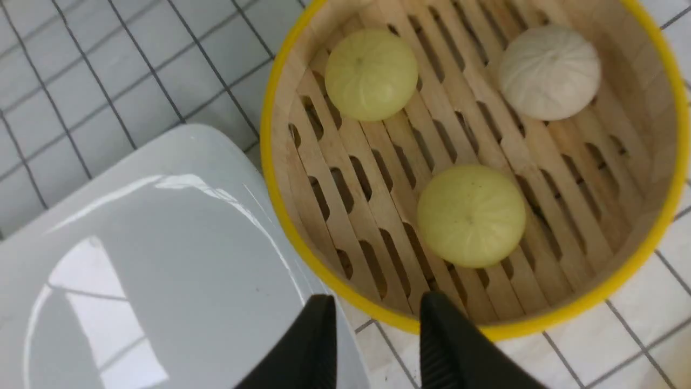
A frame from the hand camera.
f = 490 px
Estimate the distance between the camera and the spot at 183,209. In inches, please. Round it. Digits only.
14
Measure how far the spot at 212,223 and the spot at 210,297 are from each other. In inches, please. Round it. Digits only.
2
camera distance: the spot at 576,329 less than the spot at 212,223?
yes
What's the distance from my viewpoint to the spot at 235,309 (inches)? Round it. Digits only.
13
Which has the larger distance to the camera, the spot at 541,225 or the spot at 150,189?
spot at 150,189
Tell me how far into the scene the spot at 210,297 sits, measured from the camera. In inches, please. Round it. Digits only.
13
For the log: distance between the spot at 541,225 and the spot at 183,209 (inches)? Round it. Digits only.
9
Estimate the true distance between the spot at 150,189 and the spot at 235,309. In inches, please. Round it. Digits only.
4
